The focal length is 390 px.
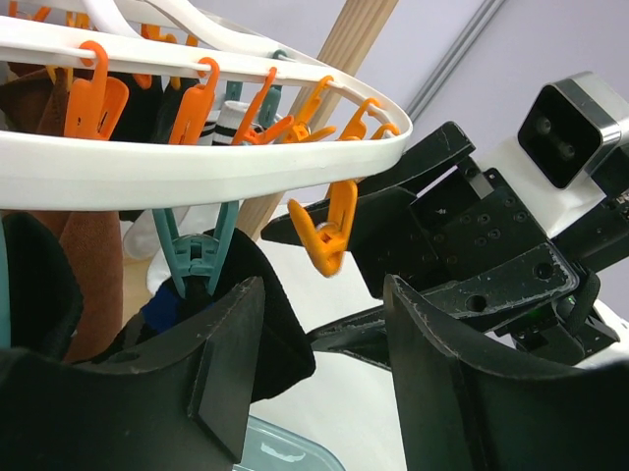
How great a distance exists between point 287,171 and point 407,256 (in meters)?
0.113

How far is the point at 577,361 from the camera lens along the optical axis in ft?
0.897

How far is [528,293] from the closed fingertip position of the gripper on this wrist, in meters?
0.095

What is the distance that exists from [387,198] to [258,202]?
1.073 feet

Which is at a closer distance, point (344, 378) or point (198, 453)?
point (198, 453)

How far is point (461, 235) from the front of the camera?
0.205m

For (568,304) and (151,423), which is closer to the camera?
(151,423)

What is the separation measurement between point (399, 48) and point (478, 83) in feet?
0.729

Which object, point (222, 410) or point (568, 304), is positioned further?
point (568, 304)

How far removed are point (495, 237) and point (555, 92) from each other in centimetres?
7.2

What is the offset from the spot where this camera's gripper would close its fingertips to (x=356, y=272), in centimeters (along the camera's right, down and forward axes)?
(9.1, 7.2, 81.2)

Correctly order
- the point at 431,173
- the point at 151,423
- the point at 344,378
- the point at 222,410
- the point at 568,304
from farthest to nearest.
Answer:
the point at 344,378, the point at 568,304, the point at 431,173, the point at 222,410, the point at 151,423

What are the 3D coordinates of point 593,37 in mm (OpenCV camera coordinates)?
(527, -383, 731)

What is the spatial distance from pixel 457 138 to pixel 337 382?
596 mm

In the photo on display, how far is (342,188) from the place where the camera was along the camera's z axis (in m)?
0.180

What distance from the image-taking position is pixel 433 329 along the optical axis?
9.1cm

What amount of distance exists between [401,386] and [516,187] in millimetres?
136

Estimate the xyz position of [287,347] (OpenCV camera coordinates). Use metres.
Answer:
(-0.014, 0.048, 0.164)

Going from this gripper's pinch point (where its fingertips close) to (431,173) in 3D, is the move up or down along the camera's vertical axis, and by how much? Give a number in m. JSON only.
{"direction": "up", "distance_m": 0.053}

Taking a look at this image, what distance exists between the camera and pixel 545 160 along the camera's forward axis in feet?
0.621

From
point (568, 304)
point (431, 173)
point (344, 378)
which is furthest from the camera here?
point (344, 378)

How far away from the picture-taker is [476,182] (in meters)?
0.207

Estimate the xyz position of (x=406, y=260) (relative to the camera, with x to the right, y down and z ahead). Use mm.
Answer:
(51, 14, 227)

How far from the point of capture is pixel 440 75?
0.922 m

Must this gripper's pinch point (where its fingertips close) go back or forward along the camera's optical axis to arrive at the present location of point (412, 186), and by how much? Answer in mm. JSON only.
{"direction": "forward", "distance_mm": 65}

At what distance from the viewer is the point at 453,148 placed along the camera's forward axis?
0.205 meters

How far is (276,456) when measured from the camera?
0.530 meters
